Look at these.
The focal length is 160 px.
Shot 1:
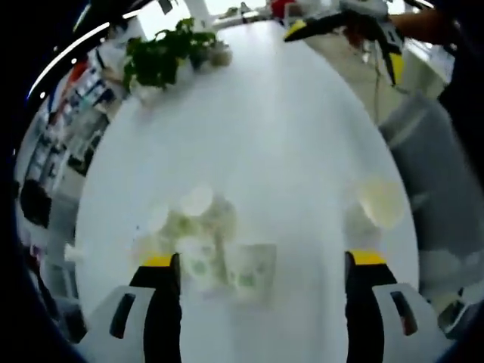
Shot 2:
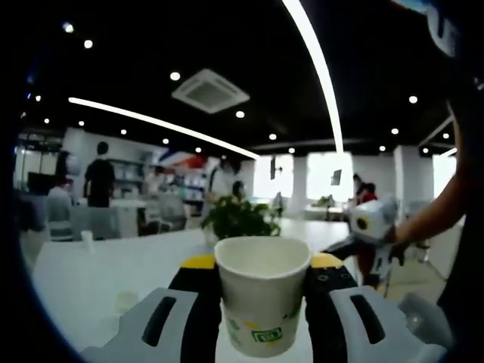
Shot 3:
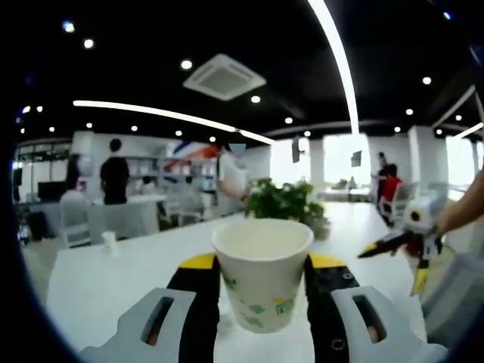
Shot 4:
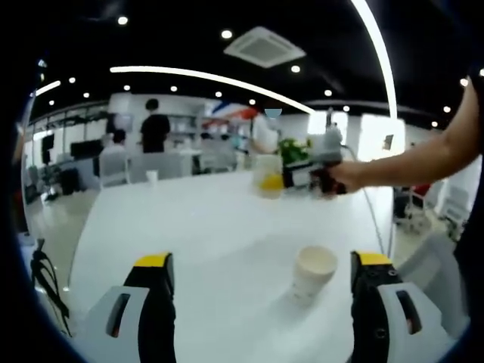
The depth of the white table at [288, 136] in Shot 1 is 319 millimetres.
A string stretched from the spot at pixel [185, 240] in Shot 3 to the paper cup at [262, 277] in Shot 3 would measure 801 millimetres.
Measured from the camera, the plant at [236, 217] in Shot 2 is 709 millimetres away.
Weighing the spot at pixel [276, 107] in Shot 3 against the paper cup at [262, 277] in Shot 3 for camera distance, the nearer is the paper cup at [262, 277] in Shot 3.
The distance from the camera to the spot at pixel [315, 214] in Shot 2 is 3183 millimetres.
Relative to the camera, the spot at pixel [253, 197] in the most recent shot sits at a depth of 807 millimetres.
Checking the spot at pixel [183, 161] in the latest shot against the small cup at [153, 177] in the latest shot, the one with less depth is the small cup at [153, 177] in the latest shot.
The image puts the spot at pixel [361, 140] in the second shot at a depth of 3856 millimetres.
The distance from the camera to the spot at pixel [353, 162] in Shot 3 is 2625 millimetres.
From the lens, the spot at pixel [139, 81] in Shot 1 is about 379 millimetres away.
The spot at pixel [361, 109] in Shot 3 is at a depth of 3298 millimetres.
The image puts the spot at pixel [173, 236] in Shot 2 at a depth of 952 millimetres.
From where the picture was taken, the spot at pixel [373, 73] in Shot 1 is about 1590 millimetres away.
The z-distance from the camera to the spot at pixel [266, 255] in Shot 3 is 132 millimetres.
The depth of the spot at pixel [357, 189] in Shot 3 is 3017 millimetres.
